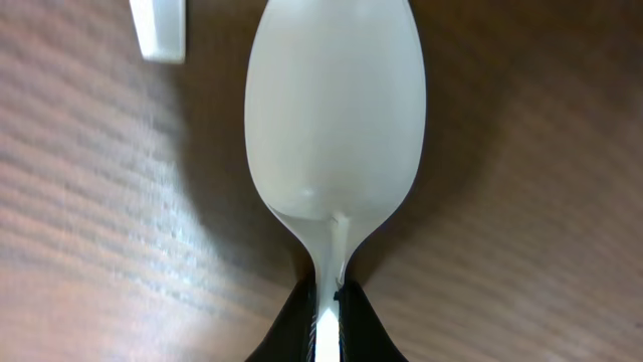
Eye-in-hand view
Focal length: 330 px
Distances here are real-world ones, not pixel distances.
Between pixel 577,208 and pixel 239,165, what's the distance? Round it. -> They're about 9 centimetres apart.
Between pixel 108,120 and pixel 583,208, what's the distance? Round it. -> They're about 12 centimetres apart.
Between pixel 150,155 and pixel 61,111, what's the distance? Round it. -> They're about 2 centimetres apart.
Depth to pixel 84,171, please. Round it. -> Pixel 84,171 sits about 7 centimetres away.
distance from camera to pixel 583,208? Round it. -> Looks like 9 centimetres.
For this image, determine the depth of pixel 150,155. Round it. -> The depth is 7 centimetres.
